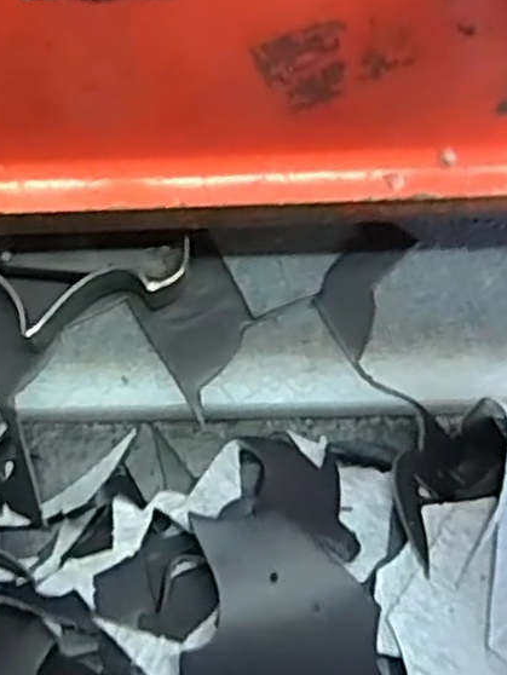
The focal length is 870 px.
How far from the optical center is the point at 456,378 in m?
0.504

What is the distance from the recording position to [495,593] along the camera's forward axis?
18.35 inches

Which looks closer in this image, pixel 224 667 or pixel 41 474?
pixel 224 667

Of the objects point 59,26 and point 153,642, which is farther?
point 59,26

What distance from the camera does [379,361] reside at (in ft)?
1.656

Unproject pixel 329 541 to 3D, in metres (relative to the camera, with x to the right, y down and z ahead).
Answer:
(0.039, 0.107, 0.459)

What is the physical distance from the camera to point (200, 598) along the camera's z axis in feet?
1.511

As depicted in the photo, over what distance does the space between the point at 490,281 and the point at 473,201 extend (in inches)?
2.64

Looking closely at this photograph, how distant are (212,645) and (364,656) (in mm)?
77

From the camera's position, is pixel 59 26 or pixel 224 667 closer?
pixel 224 667

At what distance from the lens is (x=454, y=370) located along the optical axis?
1.660 ft

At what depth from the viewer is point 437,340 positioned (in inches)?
20.21

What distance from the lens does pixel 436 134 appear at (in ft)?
1.562

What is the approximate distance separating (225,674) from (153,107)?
0.329 metres

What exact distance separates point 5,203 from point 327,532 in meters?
0.239

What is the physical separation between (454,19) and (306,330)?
0.625 feet

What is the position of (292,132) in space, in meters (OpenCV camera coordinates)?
(0.021, -0.118, 0.518)

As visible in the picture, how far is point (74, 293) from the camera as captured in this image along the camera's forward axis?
0.468 m

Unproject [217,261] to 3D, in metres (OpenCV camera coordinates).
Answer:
(-0.022, -0.044, 0.514)

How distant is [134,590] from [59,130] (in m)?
0.279

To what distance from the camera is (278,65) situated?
1.278 feet
